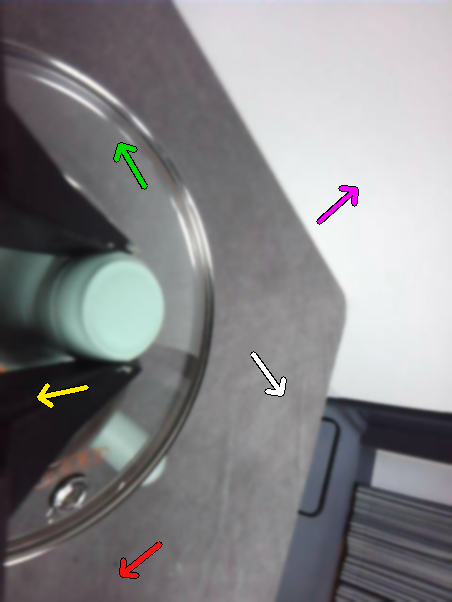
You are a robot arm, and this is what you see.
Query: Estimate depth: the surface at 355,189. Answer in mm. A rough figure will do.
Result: In this image, the depth of the surface at 355,189 is roughly 613mm.
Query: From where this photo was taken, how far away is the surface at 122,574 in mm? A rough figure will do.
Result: The depth of the surface at 122,574 is 431mm.
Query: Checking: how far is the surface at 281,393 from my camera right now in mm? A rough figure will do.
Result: From the lens, the surface at 281,393 is about 676mm away.
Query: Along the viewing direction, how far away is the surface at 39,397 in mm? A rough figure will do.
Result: The distance between the lens and the surface at 39,397 is 77mm.
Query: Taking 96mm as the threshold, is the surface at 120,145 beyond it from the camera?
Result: yes
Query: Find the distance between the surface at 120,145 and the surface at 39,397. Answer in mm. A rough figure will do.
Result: The distance from the surface at 120,145 to the surface at 39,397 is 112mm.
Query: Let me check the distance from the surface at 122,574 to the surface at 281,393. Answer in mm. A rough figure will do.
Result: The vector from the surface at 122,574 to the surface at 281,393 has a length of 339mm.
